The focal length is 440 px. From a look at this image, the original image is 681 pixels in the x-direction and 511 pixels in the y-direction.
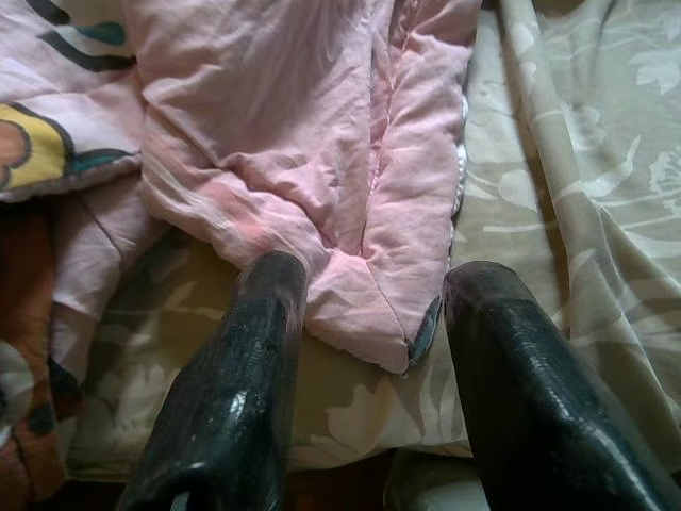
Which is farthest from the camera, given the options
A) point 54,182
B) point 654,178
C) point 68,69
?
point 654,178

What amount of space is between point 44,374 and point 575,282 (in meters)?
0.267

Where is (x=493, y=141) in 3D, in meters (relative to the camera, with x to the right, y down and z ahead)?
(0.097, -0.073, 0.274)

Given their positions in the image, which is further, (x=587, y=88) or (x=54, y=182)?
(x=587, y=88)

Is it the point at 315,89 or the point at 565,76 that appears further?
the point at 565,76

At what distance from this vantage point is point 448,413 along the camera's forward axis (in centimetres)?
24.0

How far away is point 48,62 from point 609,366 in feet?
1.110

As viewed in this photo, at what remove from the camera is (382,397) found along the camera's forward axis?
0.782ft

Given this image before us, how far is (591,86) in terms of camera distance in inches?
11.85

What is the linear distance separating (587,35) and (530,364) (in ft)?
1.155

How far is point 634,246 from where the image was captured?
24.1 centimetres

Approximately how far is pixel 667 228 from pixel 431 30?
192 millimetres

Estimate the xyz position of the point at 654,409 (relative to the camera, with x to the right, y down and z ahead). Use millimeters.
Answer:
(174, 85, 234)

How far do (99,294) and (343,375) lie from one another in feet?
0.432

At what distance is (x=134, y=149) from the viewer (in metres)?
0.212

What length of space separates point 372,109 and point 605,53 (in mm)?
193

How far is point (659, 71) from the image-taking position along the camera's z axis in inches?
12.04

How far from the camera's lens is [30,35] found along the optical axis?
239mm

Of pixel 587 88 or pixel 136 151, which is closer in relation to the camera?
pixel 136 151

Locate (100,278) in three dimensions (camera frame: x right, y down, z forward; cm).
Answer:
(-11.9, 1.1, 21.0)

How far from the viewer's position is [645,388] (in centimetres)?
22.9

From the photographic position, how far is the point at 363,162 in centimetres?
24.8

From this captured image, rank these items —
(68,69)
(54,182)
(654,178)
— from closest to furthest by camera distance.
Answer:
(54,182), (68,69), (654,178)
